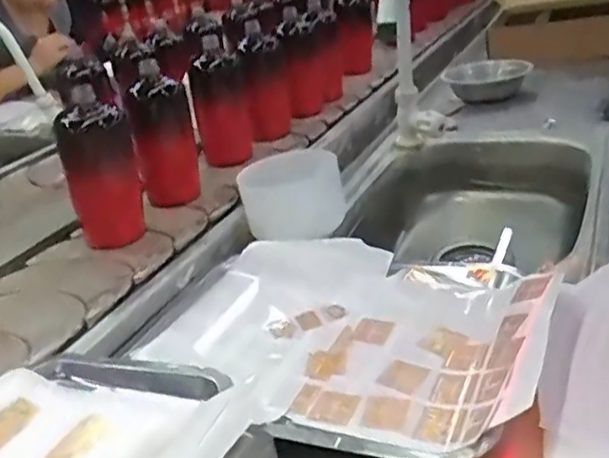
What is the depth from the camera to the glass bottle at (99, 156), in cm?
81.3
